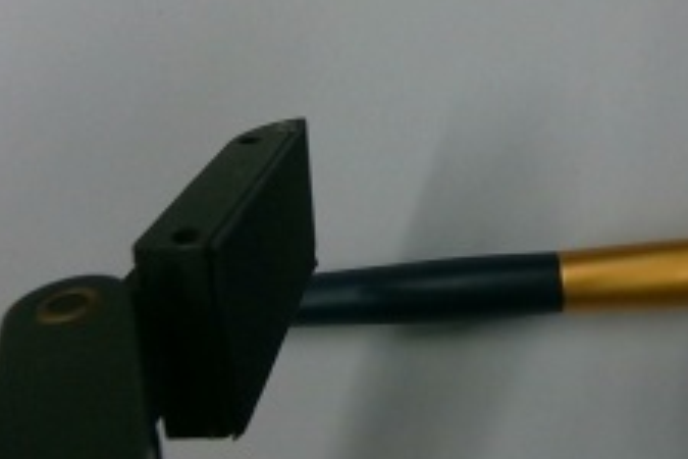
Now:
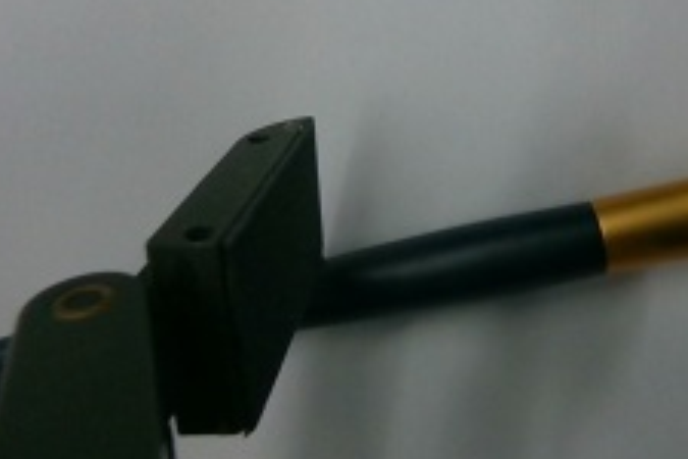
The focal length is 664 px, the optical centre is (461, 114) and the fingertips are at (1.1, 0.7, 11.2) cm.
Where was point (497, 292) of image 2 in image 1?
[469, 318]
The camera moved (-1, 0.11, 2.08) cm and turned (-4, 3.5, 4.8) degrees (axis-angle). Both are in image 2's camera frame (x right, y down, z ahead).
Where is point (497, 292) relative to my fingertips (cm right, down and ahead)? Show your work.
Match in image 1: (469, 318)
Lens distortion: small
Corrected for the turn = (469, 318) rotated by (4, -3.5, -4.8) degrees = (443, 269)
Shift in x = 443 - 497 = -54 px
Pixels from centre = 443 - 461 = -18 px
Depth = (focal length * move right - pixels from centre * move ahead) / shift = (664 * (-1) - (-18) * 2.08) / (-54) = (-664 - (-37.44)) / (-54) = -626.56 / (-54) = 11.6 cm
Right of the camera = (x - centre x) * depth / focal length = (497 - 461) * 11.6 / 664 = 0.6 cm
Down from the camera = (y - centre y) * depth / focal length = (292 - 114) * 11.6 / 664 = 3.1 cm
Offset = (right, down, depth) - fingertips = (0.6, 3.1, 11.6) - (1.1, 0.7, 11.2) = (-0.5, 2.4, 0.4) cm
Would the fingertips close on that exact spot? no
